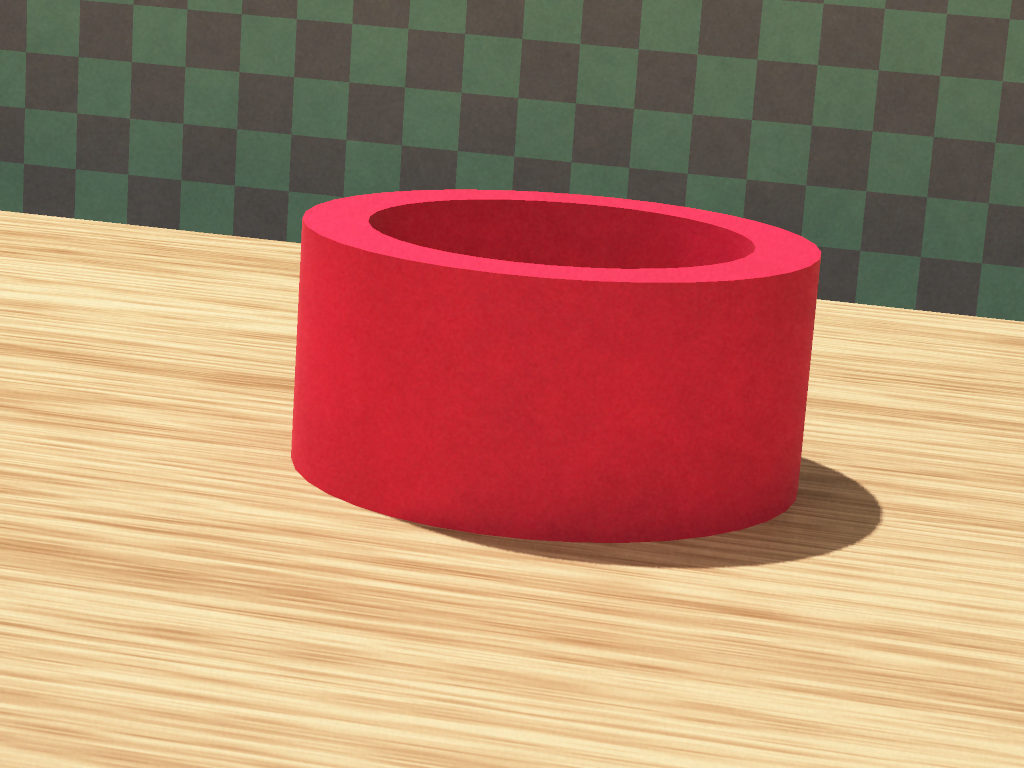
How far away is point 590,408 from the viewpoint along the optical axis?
0.425 metres

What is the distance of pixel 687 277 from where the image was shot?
42.9cm

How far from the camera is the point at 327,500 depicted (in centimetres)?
44.6

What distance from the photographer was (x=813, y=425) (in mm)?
530

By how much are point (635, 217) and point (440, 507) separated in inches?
3.87

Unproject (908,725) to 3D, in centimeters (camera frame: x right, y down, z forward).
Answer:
(5.8, 5.0, 35.1)

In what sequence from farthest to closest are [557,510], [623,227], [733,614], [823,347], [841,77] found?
1. [841,77]
2. [823,347]
3. [623,227]
4. [557,510]
5. [733,614]

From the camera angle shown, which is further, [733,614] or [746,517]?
[746,517]

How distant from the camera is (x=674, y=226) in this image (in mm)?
498

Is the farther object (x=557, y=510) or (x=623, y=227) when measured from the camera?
(x=623, y=227)

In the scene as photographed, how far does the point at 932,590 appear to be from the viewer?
0.417 m

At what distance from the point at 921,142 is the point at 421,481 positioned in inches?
15.15

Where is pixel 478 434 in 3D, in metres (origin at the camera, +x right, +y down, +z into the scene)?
(-0.006, 0.009, 0.427)

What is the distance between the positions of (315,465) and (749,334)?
86mm

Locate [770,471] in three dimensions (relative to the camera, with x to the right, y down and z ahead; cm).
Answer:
(4.9, 1.6, 44.9)

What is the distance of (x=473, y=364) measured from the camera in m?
0.425

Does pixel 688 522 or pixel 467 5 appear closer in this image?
pixel 688 522

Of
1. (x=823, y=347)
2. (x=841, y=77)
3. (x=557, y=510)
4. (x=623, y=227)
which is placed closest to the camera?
(x=557, y=510)

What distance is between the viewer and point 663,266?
1.643ft

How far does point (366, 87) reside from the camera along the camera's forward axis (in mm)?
814

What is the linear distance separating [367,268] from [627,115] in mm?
374

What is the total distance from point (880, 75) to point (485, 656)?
1.466 ft

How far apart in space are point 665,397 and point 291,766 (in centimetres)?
13.1
